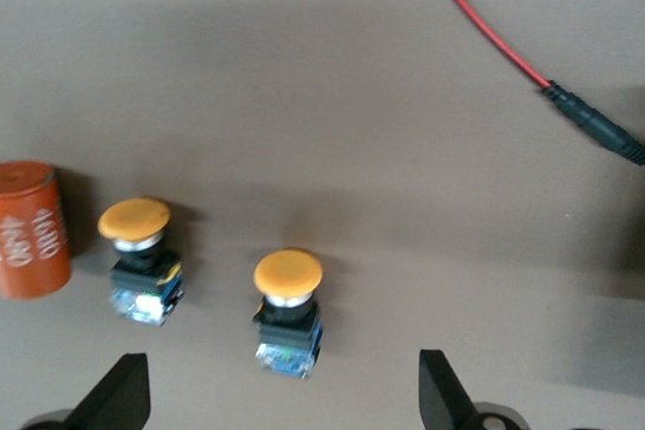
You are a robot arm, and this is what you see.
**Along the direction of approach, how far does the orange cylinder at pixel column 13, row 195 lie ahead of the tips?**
10.5 cm

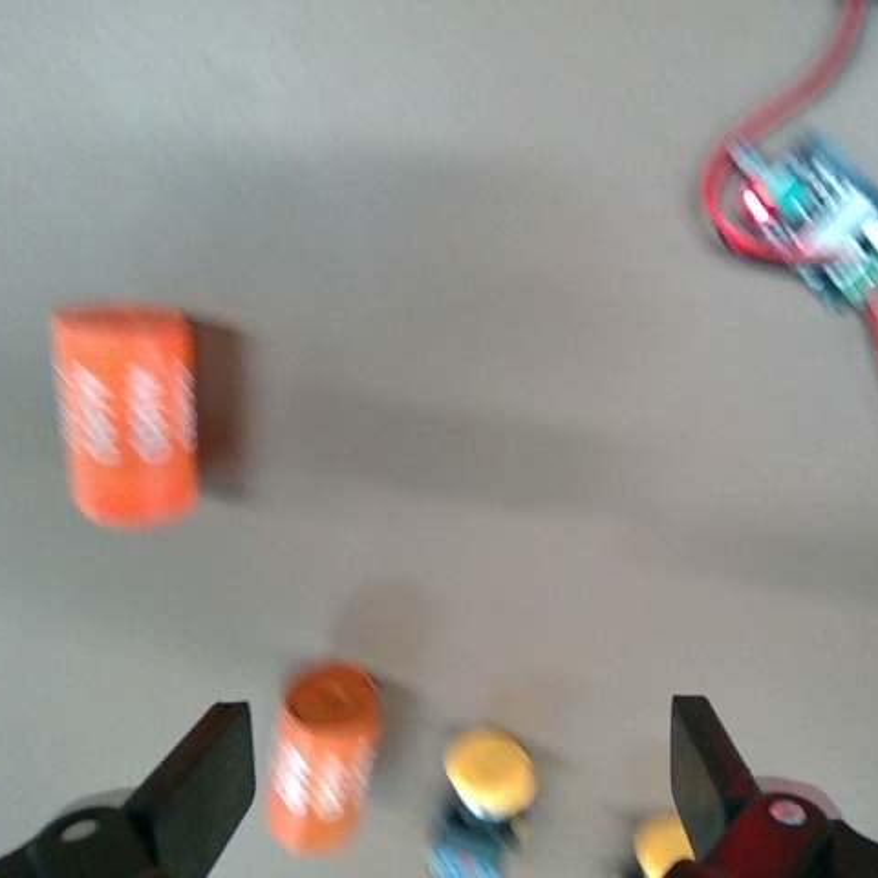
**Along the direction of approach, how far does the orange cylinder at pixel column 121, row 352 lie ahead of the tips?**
10.4 cm

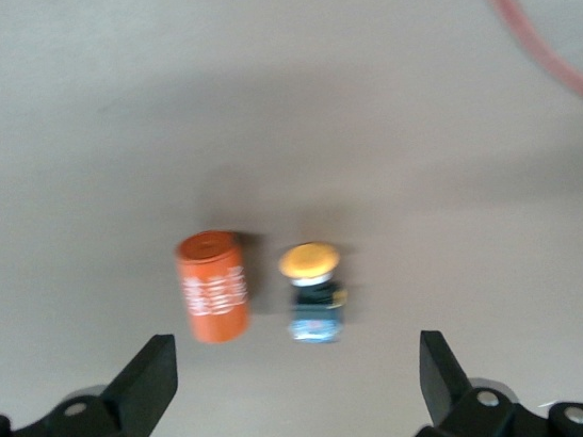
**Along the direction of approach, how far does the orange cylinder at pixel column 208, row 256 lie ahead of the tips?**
14.2 cm

